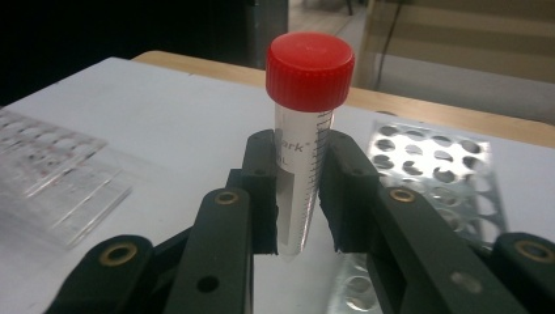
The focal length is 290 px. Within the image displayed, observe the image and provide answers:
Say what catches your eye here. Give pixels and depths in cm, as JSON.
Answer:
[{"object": "metal rack", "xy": [432, 157], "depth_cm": 24.5}]

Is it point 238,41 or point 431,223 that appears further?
point 238,41

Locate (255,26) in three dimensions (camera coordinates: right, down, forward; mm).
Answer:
(-118, -722, 1575)

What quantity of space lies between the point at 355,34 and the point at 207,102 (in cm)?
257.5

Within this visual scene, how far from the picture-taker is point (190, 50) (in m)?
1.360

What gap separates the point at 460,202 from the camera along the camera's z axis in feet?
0.682

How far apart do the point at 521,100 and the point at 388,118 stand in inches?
72.48

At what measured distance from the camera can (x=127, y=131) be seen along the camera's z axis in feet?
1.296

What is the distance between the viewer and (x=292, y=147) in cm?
8.0

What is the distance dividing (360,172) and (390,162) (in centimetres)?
17.8

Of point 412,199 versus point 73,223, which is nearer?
point 412,199

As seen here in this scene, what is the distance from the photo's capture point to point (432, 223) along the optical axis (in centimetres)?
6.3

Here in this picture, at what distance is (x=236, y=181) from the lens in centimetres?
8.2

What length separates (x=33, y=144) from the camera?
0.872ft

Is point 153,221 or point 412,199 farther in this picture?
point 153,221

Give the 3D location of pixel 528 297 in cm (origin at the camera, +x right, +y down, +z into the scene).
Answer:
(4.5, 2.5, 5.1)

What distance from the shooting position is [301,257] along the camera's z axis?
0.254 m

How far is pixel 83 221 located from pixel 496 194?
0.365 m
